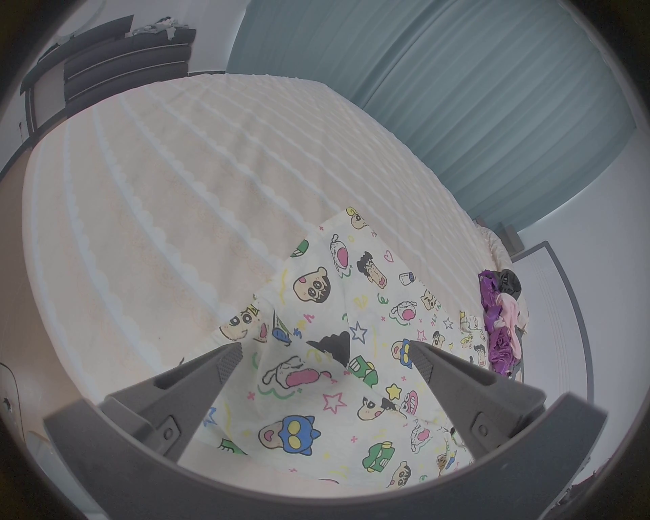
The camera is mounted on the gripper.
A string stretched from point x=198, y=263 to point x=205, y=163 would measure 16.0 centimetres.
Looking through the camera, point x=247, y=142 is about 26.7 centimetres away.
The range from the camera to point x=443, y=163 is 108.8 centimetres.
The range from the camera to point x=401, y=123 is 104.4 centimetres.
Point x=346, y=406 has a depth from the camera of 14.5 centimetres.
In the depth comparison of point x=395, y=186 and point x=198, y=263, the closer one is point x=198, y=263.
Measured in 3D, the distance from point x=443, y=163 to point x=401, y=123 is 44.9 centimetres.
